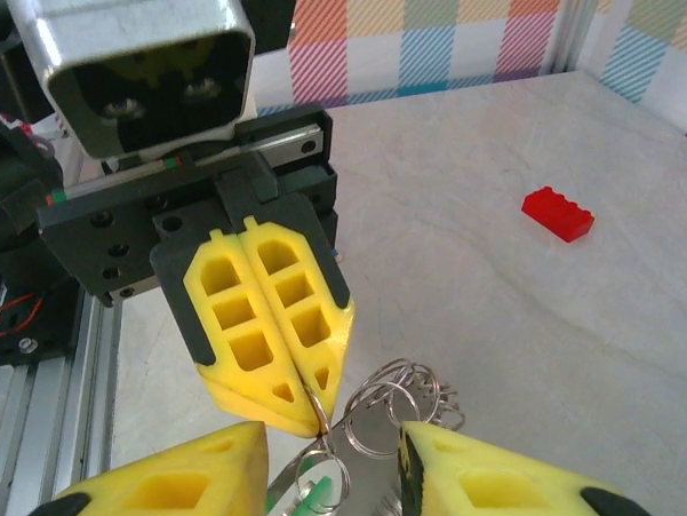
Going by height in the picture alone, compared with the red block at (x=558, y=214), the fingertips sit lower.
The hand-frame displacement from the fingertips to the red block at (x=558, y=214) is 9.2 inches to the right, 2.8 inches down and 14.5 inches forward.
